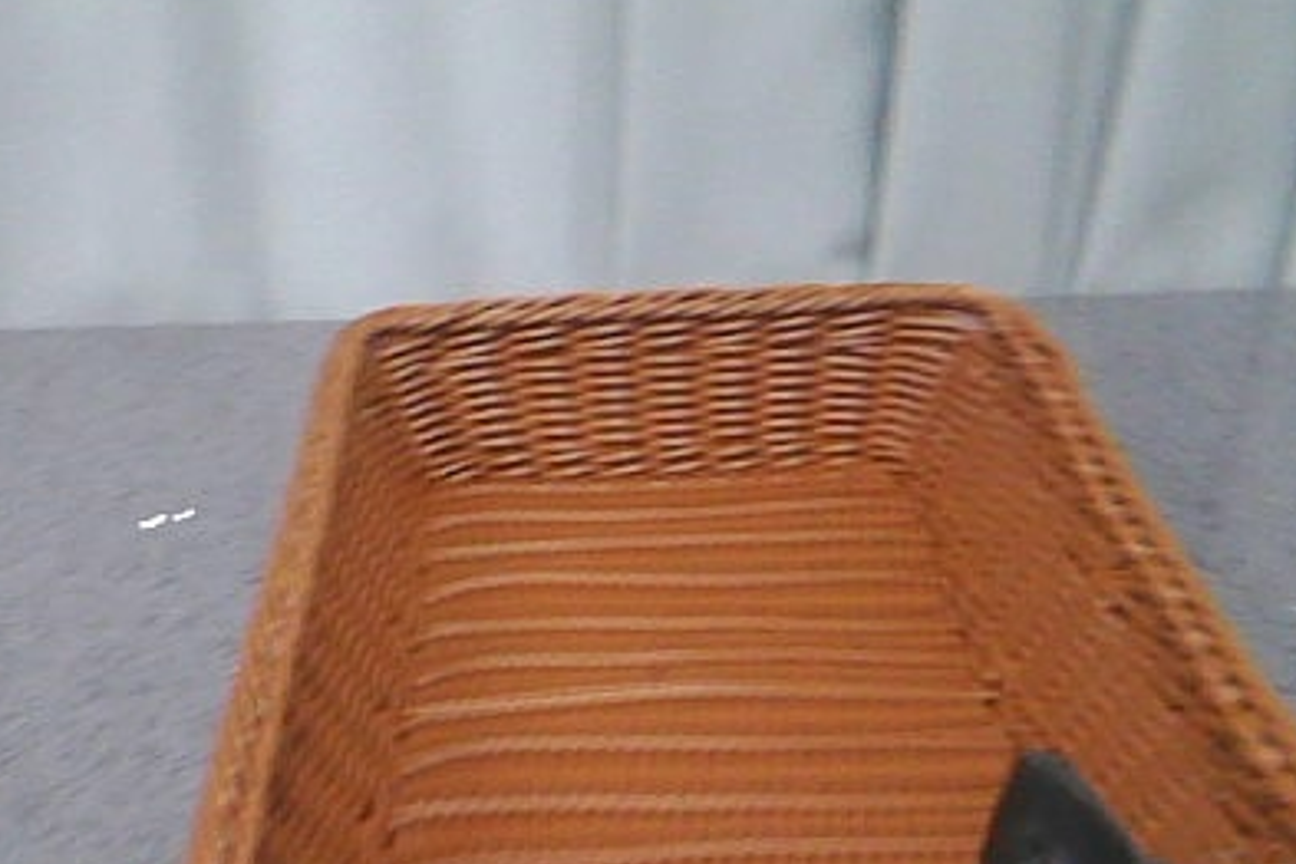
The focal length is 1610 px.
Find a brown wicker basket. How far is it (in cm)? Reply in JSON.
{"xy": [677, 611], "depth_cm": 50.8}
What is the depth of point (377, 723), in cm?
44.5
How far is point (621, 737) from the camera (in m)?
0.45
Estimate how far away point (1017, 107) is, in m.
0.69
